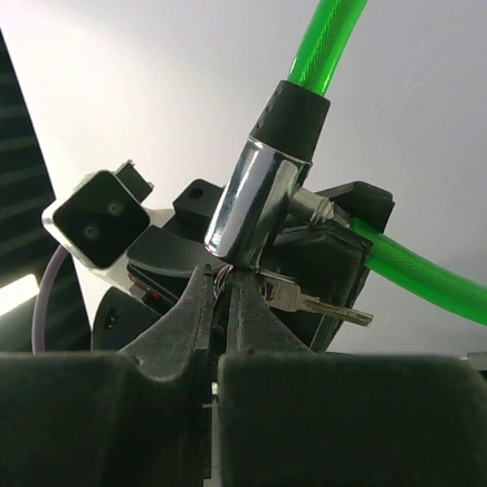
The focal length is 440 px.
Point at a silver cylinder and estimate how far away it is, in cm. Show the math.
Location: (265, 180)
Edges: (227, 261), (278, 150)
Apparent size = √((278 − 227)² + (261 − 150)²) = 122 px
Actual size ≈ 3.9 cm
Depth = focal length × actual size ÷ apparent size = 440 × 3.9 ÷ 122 = 14.1 cm
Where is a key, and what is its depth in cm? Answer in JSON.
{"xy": [283, 294], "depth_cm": 15.3}
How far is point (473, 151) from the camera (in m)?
0.56
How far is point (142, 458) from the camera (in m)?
0.05
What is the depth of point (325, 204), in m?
0.14
